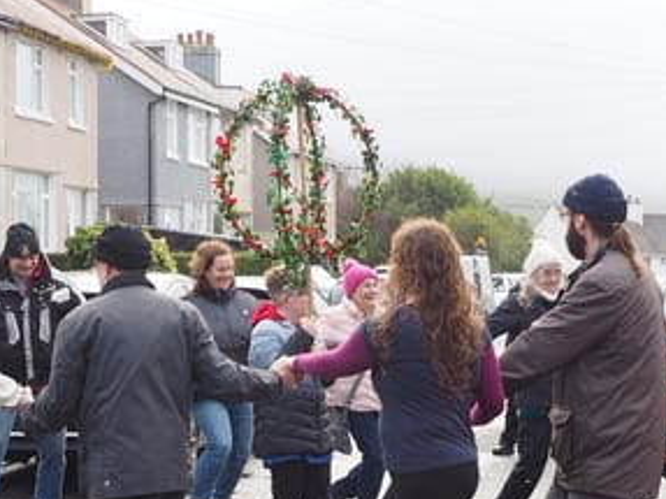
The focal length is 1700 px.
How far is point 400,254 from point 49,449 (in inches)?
210

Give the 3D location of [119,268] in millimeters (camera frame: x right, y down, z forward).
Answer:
(-832, 72, 6622)

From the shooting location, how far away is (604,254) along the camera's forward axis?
6.48 m

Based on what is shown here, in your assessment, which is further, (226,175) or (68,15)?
(68,15)

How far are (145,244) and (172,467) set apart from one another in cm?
89

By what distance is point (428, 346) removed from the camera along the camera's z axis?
6.06m

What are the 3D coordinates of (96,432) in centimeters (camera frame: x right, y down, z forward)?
(-88, 68, 631)

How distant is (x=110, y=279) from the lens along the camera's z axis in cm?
665

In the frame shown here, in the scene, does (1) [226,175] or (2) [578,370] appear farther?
(1) [226,175]

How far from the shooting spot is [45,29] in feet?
126

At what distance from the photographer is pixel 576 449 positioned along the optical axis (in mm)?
6411

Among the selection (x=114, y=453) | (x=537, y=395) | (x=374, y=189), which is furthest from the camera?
(x=537, y=395)

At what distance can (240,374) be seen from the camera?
6.49 meters

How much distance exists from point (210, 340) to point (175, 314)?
199 mm

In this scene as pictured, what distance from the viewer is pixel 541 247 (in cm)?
1147

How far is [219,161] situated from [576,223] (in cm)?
320

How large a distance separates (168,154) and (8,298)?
38.9 metres

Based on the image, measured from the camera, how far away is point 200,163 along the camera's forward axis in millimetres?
52221

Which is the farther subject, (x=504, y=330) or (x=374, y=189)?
(x=504, y=330)

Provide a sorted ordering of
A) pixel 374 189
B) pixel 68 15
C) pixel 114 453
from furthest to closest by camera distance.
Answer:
pixel 68 15
pixel 374 189
pixel 114 453

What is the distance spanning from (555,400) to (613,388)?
32cm

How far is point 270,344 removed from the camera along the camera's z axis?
995 centimetres

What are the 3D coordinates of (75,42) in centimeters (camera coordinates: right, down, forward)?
(-586, -469, 3887)
